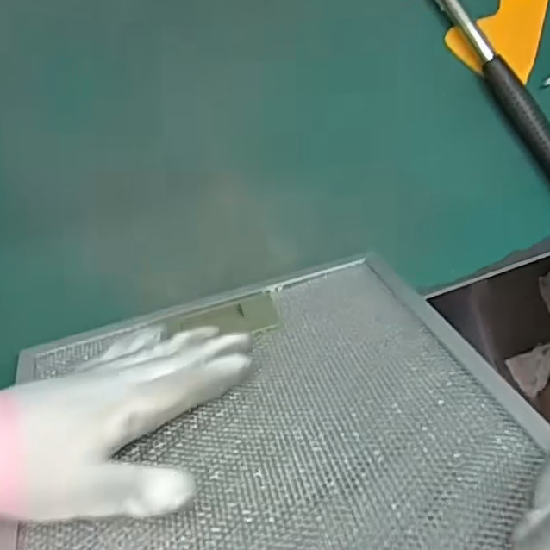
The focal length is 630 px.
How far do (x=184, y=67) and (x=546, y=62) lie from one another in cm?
28.0

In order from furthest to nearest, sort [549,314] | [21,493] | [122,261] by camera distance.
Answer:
[549,314] → [122,261] → [21,493]

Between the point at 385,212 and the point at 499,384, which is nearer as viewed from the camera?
the point at 499,384

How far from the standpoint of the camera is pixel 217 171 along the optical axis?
0.467 metres

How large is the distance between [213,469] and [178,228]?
19.9 centimetres

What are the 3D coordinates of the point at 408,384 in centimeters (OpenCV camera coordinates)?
(7.0, 5.8, 33.0)

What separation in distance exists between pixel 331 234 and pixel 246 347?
0.128 metres

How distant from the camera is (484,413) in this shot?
0.962 feet

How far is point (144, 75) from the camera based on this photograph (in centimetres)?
46.0

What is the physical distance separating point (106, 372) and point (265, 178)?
0.195 m

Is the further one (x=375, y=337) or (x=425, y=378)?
(x=375, y=337)

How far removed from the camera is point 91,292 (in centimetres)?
44.3

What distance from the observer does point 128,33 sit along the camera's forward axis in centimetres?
46.5

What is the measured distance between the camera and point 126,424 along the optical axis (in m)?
0.310

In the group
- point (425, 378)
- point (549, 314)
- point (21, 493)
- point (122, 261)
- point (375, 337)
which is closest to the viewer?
point (21, 493)

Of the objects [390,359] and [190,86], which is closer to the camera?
[390,359]

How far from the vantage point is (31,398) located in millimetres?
318

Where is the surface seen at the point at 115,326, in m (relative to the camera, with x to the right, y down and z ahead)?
(-0.109, 0.035, 0.429)

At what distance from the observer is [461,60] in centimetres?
48.0

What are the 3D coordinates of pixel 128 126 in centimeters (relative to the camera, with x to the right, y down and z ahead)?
(-10.6, -10.7, 45.7)

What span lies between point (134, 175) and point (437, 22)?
0.257m

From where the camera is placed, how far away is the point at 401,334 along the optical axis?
0.361 meters

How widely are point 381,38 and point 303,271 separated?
188mm
